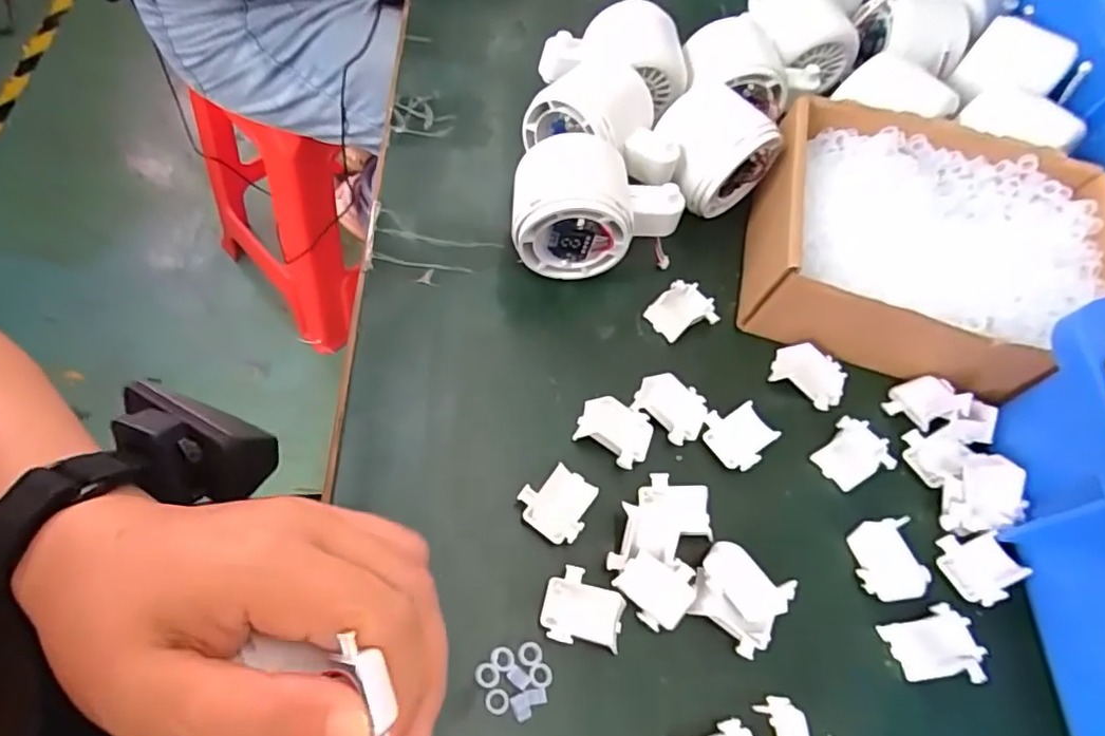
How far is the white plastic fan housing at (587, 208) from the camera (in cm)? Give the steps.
Edge pixels: (511, 204), (685, 206)
Physical span: about 9.1 cm
Apparent span = sqrt((685 - 511)^2 + (206 - 204)^2) = 174 px
Focal length: about 610 px
Distance from the camera = focal length * physical span / apparent span = 610 * 9.1 / 174 = 31.9 cm
